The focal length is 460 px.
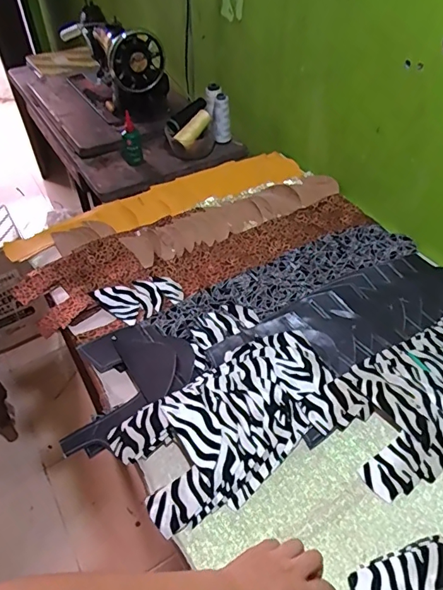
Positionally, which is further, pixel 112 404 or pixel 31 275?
pixel 31 275

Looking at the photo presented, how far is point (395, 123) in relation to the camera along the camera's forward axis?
0.800 meters

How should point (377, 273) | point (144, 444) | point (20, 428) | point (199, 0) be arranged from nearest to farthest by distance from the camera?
point (144, 444)
point (377, 273)
point (199, 0)
point (20, 428)

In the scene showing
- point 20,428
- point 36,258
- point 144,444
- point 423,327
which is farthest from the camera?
point 20,428

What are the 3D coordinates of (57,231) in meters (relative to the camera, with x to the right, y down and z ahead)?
(-0.325, -0.125, 0.918)

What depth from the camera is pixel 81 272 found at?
0.830 m

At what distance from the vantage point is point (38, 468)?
139.8 centimetres

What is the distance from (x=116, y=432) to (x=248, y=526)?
20.4cm

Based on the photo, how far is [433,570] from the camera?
0.479m

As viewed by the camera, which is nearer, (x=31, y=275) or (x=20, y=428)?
(x=31, y=275)

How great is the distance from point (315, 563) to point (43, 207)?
2.602m

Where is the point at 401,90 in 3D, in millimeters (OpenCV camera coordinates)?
(297, -338, 764)

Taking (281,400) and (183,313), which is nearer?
(281,400)

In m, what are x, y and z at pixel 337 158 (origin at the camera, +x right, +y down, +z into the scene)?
(0.244, -0.289, 0.974)

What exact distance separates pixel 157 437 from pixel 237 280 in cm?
31.4

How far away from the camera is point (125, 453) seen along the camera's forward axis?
586 mm

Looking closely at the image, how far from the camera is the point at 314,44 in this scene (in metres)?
0.911

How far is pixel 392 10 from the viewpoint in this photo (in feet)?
2.381

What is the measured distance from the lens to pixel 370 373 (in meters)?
0.643

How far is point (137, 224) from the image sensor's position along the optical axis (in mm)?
928

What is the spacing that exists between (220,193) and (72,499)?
3.142 ft

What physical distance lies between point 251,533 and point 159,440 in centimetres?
15.7

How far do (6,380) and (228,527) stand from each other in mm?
1382
